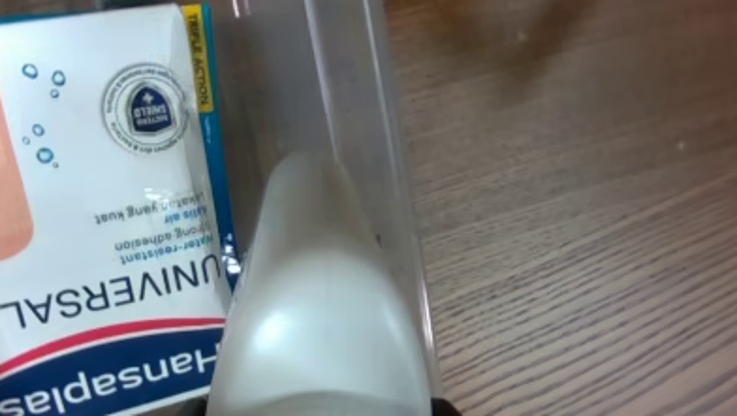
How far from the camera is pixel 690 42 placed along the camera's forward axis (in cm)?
33.2

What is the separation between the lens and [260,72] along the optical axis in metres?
0.238

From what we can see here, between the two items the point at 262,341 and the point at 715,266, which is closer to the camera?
the point at 262,341

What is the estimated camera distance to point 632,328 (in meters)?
0.347

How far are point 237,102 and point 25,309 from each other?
0.389 ft

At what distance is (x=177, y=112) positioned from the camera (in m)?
0.153

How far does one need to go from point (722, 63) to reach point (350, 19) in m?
0.220

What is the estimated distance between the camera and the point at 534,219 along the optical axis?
0.306 m

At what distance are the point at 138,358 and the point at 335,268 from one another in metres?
0.097

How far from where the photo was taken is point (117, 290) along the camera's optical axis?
15.1 cm

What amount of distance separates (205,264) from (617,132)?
23.9 centimetres

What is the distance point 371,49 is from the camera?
257 millimetres

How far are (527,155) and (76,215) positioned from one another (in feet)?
0.703

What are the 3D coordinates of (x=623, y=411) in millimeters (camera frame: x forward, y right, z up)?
(354, 143, -115)

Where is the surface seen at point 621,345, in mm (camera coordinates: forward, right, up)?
(345, 138, -76)

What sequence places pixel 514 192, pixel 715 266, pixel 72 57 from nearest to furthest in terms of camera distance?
pixel 72 57
pixel 514 192
pixel 715 266

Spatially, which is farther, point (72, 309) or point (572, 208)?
point (572, 208)

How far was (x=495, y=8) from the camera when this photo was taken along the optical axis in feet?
0.915

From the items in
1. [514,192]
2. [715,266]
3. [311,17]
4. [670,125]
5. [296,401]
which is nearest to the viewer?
[296,401]

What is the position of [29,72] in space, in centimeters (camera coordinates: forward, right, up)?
(13.7, -8.0, 3.2)

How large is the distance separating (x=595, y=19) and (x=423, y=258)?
14.3 cm

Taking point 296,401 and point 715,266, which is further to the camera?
point 715,266

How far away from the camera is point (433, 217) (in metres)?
0.282
